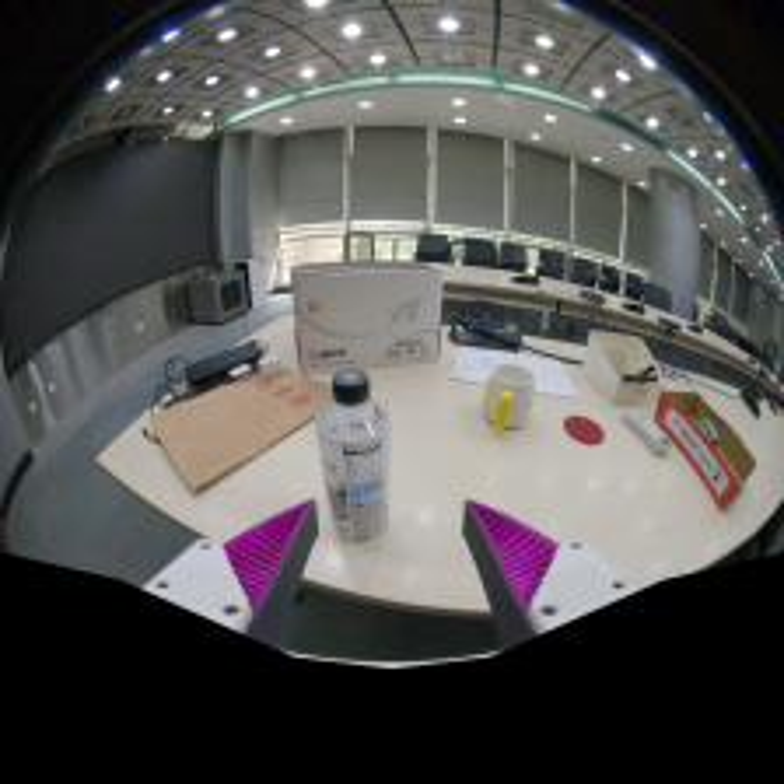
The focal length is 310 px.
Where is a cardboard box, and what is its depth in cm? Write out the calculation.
Pixel: (348, 313)
Endpoints: (295, 318), (439, 318)
Size in pixels = 439 - 295 = 144 px
Real size: about 30.9 cm
Depth = focal length * real size / size in pixels = 310 * 30.9 / 144 = 66.5 cm
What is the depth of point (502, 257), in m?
4.618
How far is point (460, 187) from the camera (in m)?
4.316
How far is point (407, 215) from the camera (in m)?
4.632
